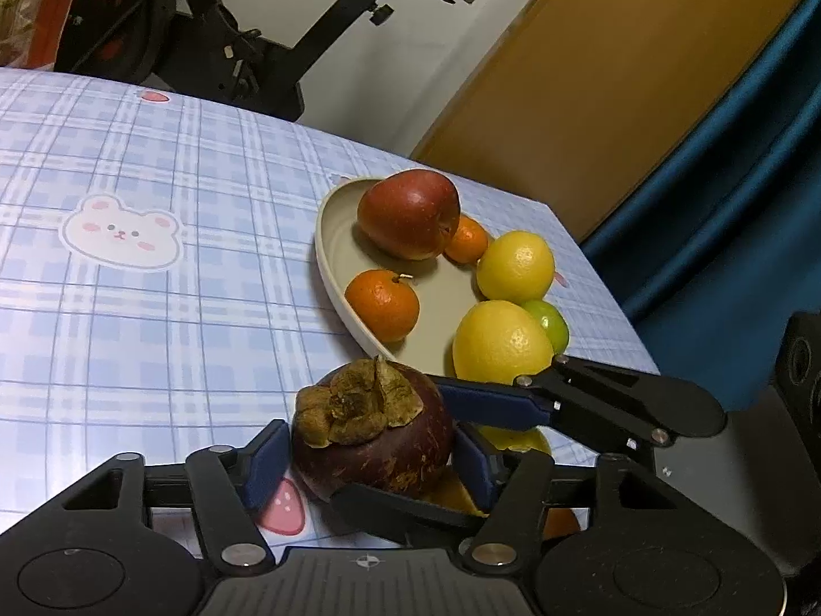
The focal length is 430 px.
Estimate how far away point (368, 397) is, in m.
0.135
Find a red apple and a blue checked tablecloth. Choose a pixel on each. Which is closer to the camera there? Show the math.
Red apple: pixel (408, 221), depth ≈ 24.7 cm
Blue checked tablecloth: pixel (92, 296), depth ≈ 16.3 cm
Compare the depths: 16.3 < 24.7
Answer: blue checked tablecloth
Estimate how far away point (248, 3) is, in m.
0.923
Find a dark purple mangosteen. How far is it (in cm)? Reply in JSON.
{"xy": [377, 439], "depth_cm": 13.0}
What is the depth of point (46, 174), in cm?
18.2
